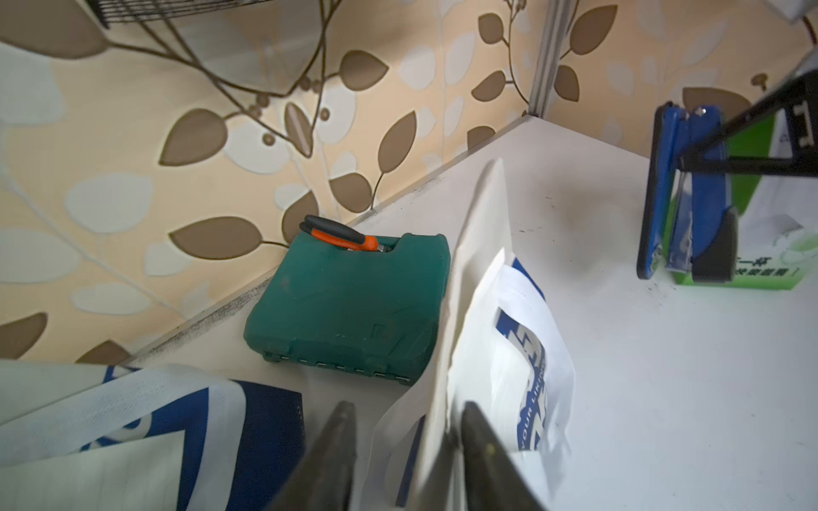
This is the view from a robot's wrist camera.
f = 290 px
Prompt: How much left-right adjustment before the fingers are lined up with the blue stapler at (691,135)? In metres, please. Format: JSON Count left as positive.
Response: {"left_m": -0.254}

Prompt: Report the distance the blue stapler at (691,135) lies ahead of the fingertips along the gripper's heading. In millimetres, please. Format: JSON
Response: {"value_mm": 210}

